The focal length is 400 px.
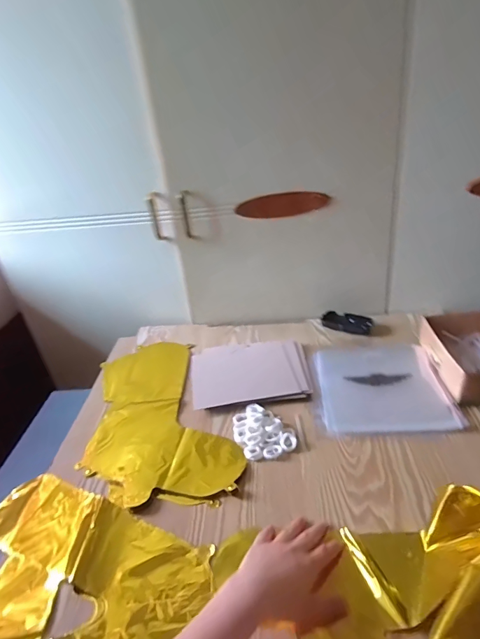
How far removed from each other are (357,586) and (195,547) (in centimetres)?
19.7

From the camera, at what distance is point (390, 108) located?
73.2cm

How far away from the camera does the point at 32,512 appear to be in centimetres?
57.1

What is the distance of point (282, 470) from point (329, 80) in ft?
2.29

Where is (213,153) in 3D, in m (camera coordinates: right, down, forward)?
(-0.054, -0.342, 0.813)

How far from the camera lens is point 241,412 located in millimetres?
693

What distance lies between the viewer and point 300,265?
2.926 ft

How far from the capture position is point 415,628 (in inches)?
15.56

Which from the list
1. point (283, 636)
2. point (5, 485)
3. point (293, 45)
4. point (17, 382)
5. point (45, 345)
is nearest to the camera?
point (283, 636)

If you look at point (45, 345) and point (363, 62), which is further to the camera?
point (45, 345)

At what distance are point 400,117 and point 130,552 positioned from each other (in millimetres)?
833

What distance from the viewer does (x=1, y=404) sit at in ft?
4.01

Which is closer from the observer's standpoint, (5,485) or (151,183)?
(5,485)

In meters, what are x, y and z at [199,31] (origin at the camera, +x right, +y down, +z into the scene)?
(-0.073, -0.525, 0.721)

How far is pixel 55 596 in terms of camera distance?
466 mm

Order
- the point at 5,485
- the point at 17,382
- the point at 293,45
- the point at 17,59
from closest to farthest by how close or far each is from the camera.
the point at 5,485, the point at 293,45, the point at 17,59, the point at 17,382

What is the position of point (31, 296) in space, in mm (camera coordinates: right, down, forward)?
(-531, -60, 1006)

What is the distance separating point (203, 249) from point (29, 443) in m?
0.51

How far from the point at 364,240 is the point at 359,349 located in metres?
0.23

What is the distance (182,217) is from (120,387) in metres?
0.37

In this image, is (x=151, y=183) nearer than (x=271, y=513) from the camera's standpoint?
No

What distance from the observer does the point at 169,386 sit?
2.551 feet

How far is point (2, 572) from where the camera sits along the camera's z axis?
19.67 inches
